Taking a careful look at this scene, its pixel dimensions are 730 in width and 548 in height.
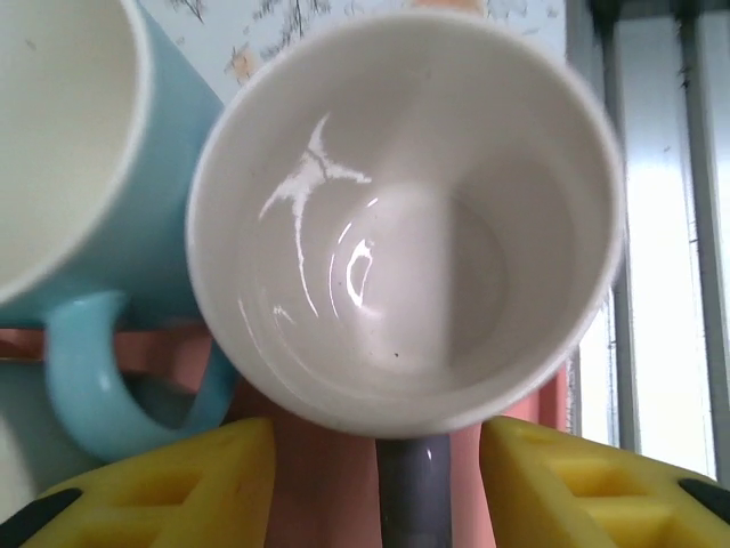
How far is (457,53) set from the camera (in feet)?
0.315

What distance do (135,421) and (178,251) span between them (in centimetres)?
3.7

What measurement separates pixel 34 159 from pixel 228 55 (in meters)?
0.122

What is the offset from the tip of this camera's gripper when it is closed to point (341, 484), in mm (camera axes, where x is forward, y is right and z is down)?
(63, -11, 40)

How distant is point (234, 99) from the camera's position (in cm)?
9.4

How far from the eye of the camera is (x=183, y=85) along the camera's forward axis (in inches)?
3.66

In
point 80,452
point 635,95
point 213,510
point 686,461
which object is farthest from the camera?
point 635,95

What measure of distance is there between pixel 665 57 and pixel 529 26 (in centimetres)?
5.3

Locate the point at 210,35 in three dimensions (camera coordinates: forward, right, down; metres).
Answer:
(0.214, -0.077, -0.116)

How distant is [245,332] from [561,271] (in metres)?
0.070

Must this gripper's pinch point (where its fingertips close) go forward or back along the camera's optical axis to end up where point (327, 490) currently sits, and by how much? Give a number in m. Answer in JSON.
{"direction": "forward", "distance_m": 0.063}

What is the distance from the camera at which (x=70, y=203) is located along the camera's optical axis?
0.117 m

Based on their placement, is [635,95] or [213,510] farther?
[635,95]

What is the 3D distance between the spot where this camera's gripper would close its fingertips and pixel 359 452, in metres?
0.070

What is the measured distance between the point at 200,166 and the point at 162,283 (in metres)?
0.030

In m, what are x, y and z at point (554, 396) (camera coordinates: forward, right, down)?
(0.146, 0.062, 0.040)

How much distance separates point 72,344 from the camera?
8.4 cm

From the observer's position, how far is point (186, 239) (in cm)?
9.0

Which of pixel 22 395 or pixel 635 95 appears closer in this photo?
pixel 22 395

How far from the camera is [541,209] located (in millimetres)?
108

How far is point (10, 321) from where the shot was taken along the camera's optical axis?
86mm

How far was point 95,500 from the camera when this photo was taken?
62 millimetres

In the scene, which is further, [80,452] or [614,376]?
[614,376]

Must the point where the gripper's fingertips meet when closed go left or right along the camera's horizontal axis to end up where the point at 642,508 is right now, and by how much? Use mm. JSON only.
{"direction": "right", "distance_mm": 34}

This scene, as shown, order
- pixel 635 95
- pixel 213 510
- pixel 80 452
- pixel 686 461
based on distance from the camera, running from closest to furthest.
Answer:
pixel 213 510 < pixel 80 452 < pixel 686 461 < pixel 635 95

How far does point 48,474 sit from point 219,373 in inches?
1.87

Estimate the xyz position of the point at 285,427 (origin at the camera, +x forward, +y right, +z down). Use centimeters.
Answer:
(16.3, -3.1, 5.6)
